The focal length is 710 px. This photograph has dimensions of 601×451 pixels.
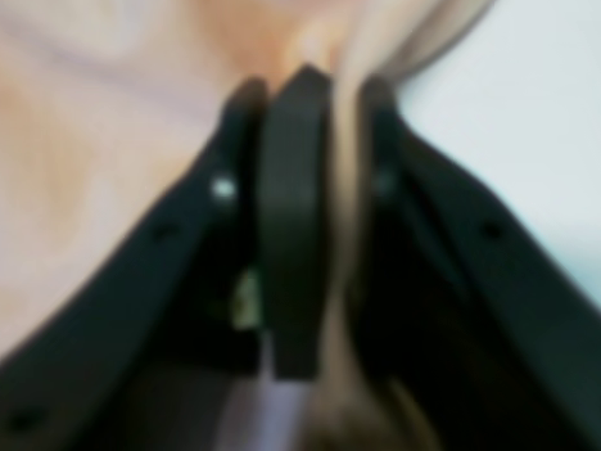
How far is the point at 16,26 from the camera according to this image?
137 mm

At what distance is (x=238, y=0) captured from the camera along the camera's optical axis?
126mm

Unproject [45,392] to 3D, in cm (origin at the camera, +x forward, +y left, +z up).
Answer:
(6.2, 2.2, -1.4)

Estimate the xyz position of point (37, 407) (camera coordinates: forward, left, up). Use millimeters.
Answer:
(61, 22, -15)

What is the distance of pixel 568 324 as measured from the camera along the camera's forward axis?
6.6 cm

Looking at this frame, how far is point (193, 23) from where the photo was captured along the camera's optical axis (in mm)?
126

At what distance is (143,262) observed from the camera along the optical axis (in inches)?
3.11

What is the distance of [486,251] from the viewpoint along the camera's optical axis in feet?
0.249

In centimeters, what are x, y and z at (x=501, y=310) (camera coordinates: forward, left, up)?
(6.8, -1.9, -0.8)

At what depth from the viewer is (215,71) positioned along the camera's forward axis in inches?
4.95

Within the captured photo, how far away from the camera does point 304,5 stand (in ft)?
0.410

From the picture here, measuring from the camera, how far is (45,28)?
0.135 metres
